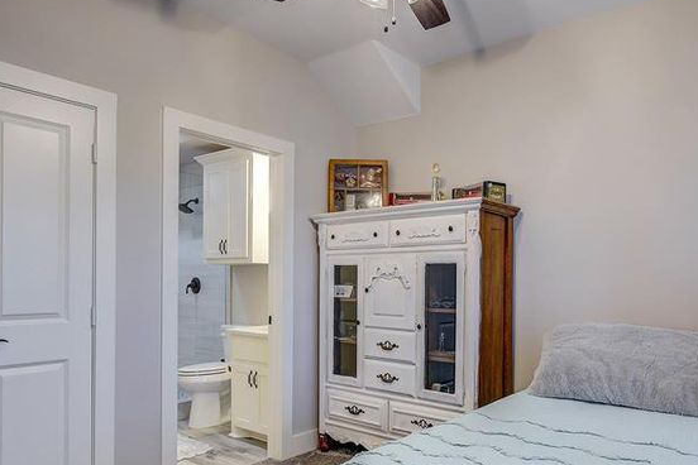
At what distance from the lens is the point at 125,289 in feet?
8.90

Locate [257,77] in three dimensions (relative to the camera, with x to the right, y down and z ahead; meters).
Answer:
(-0.56, -0.96, 3.40)

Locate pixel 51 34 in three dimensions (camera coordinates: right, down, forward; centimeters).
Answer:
(-134, -89, 259)

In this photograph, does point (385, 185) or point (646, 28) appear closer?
point (646, 28)

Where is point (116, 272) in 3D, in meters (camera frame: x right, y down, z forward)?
(-1.14, 0.21, 2.68)

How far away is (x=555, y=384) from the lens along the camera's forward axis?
2210 millimetres

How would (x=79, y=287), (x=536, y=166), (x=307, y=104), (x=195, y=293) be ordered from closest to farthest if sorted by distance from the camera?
1. (x=79, y=287)
2. (x=536, y=166)
3. (x=307, y=104)
4. (x=195, y=293)

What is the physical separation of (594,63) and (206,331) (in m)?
3.94

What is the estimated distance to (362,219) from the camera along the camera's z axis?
332 centimetres

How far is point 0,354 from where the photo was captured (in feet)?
7.62

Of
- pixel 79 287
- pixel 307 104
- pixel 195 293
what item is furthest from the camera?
pixel 195 293

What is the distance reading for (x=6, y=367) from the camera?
2.34 meters

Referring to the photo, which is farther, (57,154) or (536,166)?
(536,166)

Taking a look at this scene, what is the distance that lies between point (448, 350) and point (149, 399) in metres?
1.64

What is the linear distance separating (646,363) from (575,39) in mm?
1891

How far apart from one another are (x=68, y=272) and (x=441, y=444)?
6.32ft

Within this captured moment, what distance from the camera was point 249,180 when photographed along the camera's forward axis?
162 inches

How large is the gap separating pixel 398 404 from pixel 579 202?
1603 millimetres

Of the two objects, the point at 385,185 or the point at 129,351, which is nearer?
the point at 129,351

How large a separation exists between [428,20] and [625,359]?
1.74 metres

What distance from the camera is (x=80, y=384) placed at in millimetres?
2523

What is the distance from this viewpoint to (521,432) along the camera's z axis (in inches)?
65.4

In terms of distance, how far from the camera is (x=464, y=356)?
109 inches
